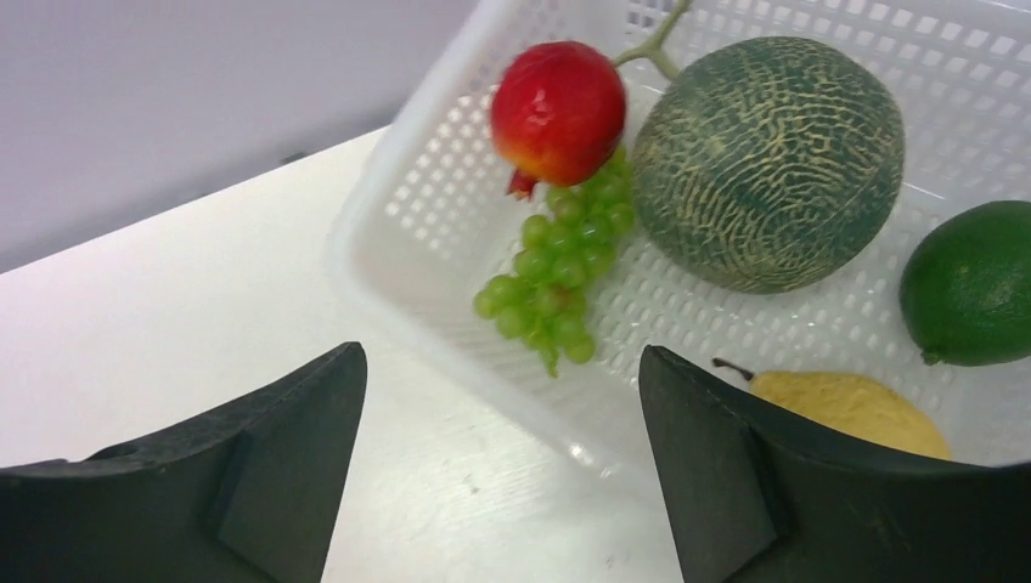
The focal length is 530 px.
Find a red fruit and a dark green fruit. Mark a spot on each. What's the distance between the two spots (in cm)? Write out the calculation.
Red fruit: at (558, 109), depth ≈ 25.7 cm
Dark green fruit: at (973, 284), depth ≈ 23.0 cm
Offset in the image plane ≈ 20.0 cm
Depth offset = 25.7 − 23.0 = 2.7 cm
Distance = √(offset in the image plane² + depth offset²) = √(20.0² + 2.7²) = 20.2 cm
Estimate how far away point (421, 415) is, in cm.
33.5
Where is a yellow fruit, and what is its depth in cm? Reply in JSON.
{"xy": [851, 411], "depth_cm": 22.4}
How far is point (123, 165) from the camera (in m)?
0.385
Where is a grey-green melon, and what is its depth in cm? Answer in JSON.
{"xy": [768, 162], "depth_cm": 20.5}
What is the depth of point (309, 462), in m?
0.107
